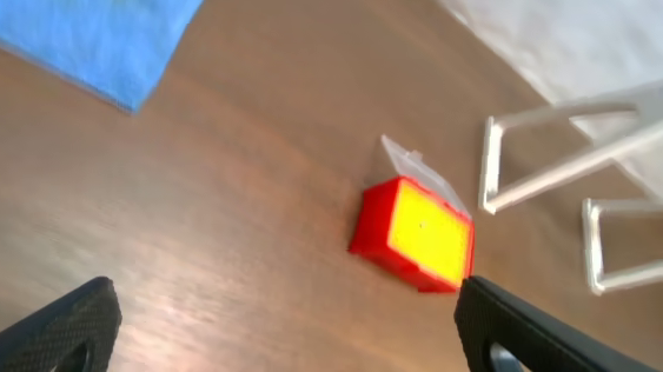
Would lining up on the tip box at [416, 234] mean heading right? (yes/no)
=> yes
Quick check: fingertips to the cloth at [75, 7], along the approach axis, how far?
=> Around 28.1 centimetres to go.
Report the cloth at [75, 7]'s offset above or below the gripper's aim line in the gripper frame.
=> The up/down move of the end effector in its own frame that lines it up with the cloth at [75, 7] is 4.6 centimetres up.
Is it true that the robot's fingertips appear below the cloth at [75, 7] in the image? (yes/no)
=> Yes.
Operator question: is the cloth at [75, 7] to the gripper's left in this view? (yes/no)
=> yes
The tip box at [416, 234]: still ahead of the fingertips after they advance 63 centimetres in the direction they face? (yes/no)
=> no
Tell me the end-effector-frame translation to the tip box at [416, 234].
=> It's 12.6 centimetres to the right, 16.9 centimetres down and 25.6 centimetres forward.
